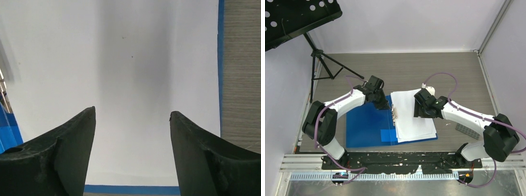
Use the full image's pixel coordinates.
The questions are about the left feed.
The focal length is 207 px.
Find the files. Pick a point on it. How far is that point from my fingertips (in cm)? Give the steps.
Where the fingertips would meet: pixel (131, 114), depth: about 14.9 cm
Files: pixel (123, 57), depth: about 19.2 cm
Forward = object depth - fingertip depth = 19.2 - 14.9 = 4.3 cm
Right of the fingertips: about -0.9 cm
Down from the fingertips: about -4.8 cm
Total distance = sqrt(forward^2 + right^2 + down^2) = sqrt(4.3^2 + (-0.9)^2 + (-4.8)^2) = 6.5 cm
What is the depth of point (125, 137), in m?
0.225
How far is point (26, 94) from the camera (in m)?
0.221
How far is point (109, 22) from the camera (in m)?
0.182
